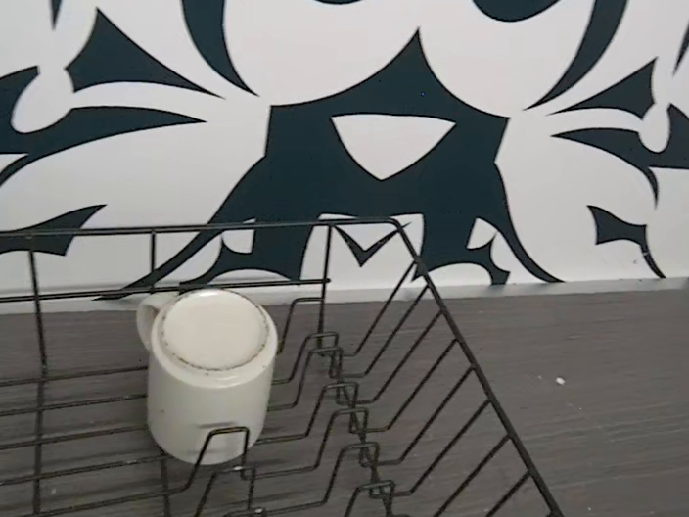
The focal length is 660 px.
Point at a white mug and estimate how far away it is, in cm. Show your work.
Pixel: (210, 337)
Opposite edges: (148, 383), (273, 369)
Span in the image = sqrt((273 - 148)**2 + (383 - 369)**2) = 126 px
True span ~ 8.0 cm
Depth = focal length * true span / span in the image = 660 * 8.0 / 126 = 41.9 cm
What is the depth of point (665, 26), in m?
0.619
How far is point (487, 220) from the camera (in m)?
0.700
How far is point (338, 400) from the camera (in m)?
0.551
